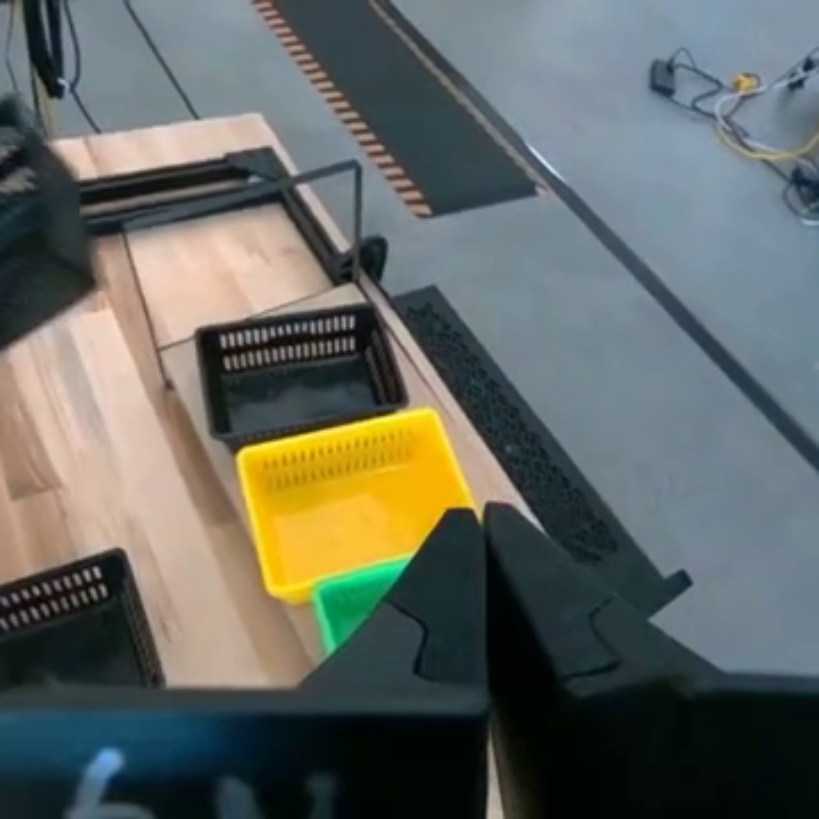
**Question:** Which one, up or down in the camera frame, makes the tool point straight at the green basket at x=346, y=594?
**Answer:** down

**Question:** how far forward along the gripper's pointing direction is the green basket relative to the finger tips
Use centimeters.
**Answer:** 32.6

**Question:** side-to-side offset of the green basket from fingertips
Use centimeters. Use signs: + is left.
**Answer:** +4.6

